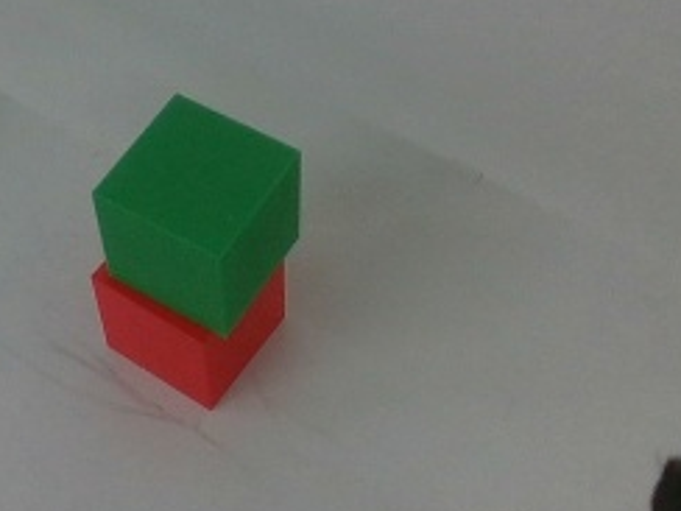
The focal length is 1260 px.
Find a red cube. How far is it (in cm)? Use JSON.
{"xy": [193, 358], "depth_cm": 45.6}
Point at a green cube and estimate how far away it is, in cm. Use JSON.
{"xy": [193, 199], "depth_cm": 40.7}
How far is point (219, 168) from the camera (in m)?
0.413
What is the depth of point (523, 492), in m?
0.454
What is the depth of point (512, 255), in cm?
51.1
